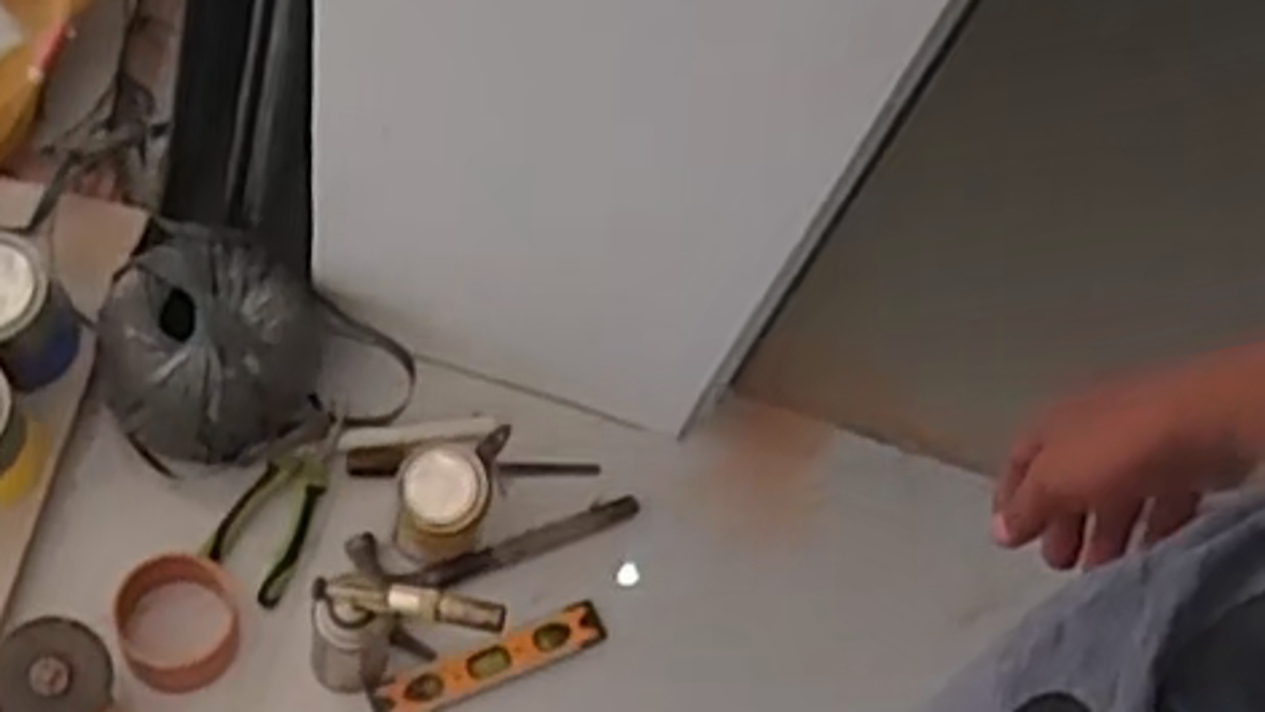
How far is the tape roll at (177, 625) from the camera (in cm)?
137.5
